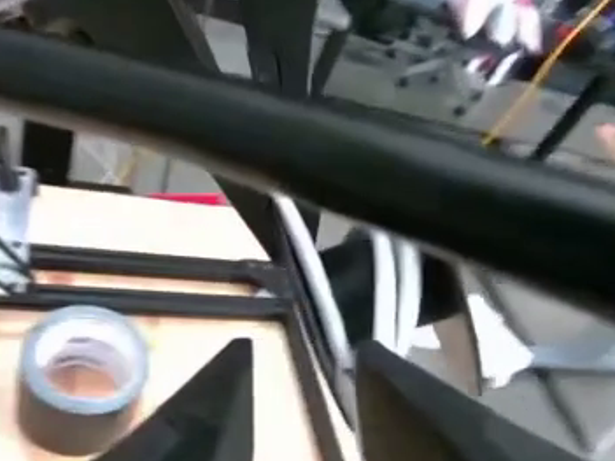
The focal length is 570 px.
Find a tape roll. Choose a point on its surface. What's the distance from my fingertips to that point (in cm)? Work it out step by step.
Where the fingertips would meet: at (309, 361), depth ≈ 10.9 cm
Tape roll: at (81, 370), depth ≈ 52.6 cm
Forward = object depth − fingertip depth = 52.6 − 10.9 = 41.7 cm
Right of the fingertips ≈ -17.2 cm
Down from the fingertips ≈ 8.0 cm
Straight-line distance = √(forward² + right² + down²) = √(41.7² + (-17.2)² + 8.0²) = 45.8 cm
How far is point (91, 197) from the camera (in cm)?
69.6
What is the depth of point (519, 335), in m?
2.084
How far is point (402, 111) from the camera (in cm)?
315.6
